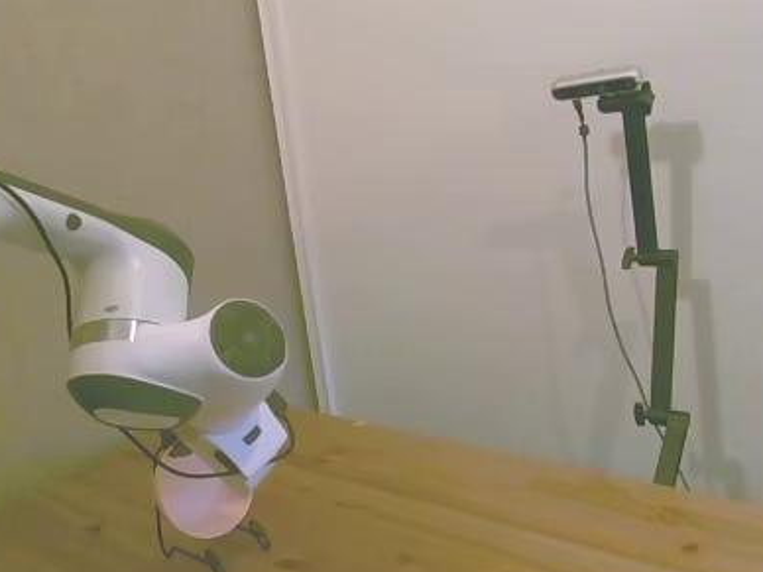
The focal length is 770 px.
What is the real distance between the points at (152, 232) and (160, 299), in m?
0.062
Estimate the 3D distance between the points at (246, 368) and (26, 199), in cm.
21.0
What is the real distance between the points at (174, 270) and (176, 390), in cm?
10.9
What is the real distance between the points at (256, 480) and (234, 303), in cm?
22.3
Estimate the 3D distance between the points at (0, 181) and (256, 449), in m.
0.338
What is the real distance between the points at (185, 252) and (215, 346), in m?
0.120
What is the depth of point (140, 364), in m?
0.616
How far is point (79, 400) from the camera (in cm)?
62.9
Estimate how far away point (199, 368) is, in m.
0.618
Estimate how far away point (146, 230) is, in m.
0.667
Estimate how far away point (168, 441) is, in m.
0.880
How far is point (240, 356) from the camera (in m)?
0.619
